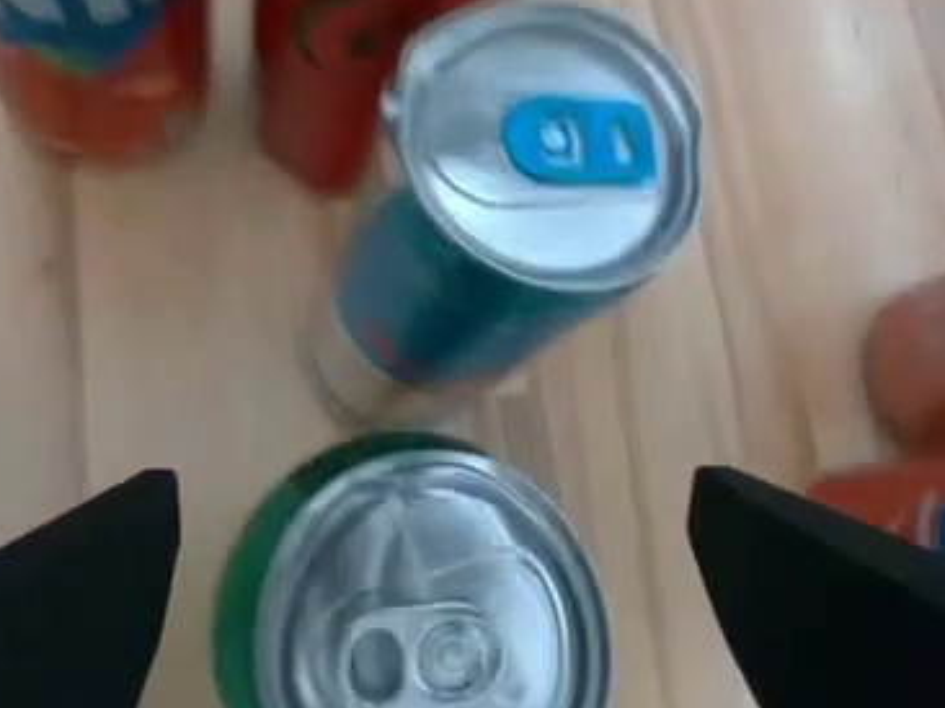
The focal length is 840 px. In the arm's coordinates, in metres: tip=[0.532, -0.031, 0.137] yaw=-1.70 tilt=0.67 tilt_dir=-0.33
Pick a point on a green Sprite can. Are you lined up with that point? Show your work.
Green Sprite can: at (414, 647)
Going straight down, the gripper lands at: (423, 511)
Error right in the picture ~ -0.001 m
Error up in the picture ~ -0.018 m
Picture right, in the arm's axes = (cos(yaw), sin(yaw)) = (cos(-1.70), sin(-1.70)) = (-0.129, -0.992)
Picture up, in the arm's axes = (-sin(yaw), cos(yaw)) = (0.992, -0.129)
Move = error right * picture right + error up * picture up = -0.001 * (-0.129, -0.992) + (-0.018) * (0.992, -0.129) = (-0.018, 0.003) m
Goal = tip + move = (0.532, -0.031) + (-0.018, 0.003) = (0.514, -0.028) m
Distance to move = sqrt((-0.018)**2 + 0.003**2) = 0.018 m
Lined up (within 0.02 m)? 0.018 < 0.02, so yes
